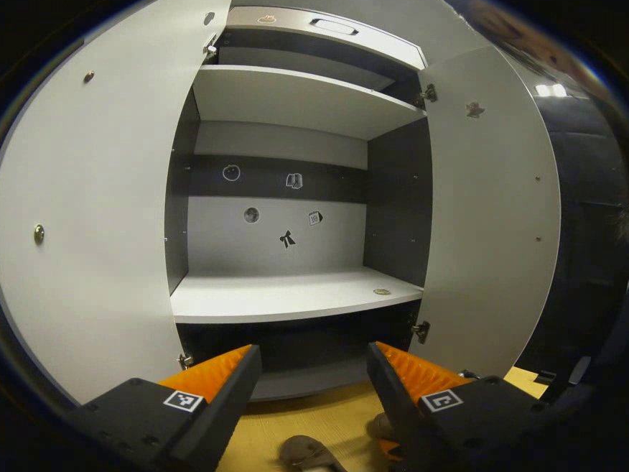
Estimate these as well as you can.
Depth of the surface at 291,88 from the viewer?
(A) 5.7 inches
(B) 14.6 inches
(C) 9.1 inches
B

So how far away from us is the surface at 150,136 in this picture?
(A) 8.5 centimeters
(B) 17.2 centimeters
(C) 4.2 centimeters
B

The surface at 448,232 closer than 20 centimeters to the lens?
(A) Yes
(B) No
B

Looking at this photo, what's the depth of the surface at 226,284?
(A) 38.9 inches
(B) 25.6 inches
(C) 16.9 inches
C

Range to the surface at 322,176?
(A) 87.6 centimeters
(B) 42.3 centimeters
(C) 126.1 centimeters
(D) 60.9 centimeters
D

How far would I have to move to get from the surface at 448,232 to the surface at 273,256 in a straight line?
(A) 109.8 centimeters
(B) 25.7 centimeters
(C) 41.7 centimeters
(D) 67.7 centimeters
C

